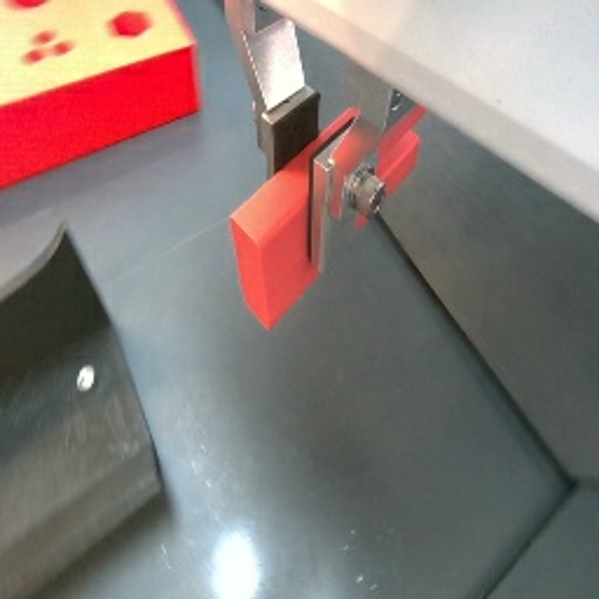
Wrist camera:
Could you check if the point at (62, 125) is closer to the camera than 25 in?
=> yes
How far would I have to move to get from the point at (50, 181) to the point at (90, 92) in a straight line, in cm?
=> 7
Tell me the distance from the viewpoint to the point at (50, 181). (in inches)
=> 12
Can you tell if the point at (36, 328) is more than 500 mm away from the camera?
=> no
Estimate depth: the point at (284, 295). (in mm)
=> 148
